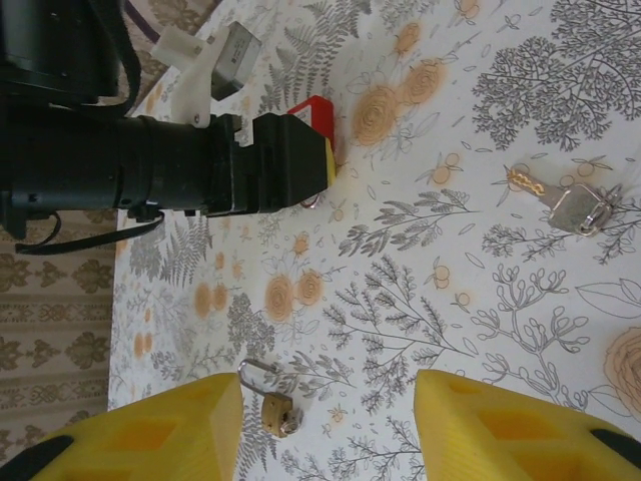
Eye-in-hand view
Must the end effector translate rightward to align with the small brass padlock @ (275, 413)? -> No.
aim check on the red padlock @ (312, 111), tolerance 50 mm -> Yes.
Please tell me how far I should go up or down in the tool frame to center on the silver key @ (580, 209). Report lengths in millimetres. Tell me briefly. -> Looks like 8 mm up.
Could you estimate how far the red padlock @ (312, 111) is from the camera? Report lengths in millimetres. Tell me briefly. -> The red padlock @ (312, 111) sits about 308 mm away.
Figure out whether the silver key @ (580, 209) lies left or right of the hand. Tell me briefly. -> Right, no doubt.
how far do the fingers have to go forward to get to the silver key @ (580, 209)
Report lengths in millimetres. Tell me briefly. -> 101 mm more.
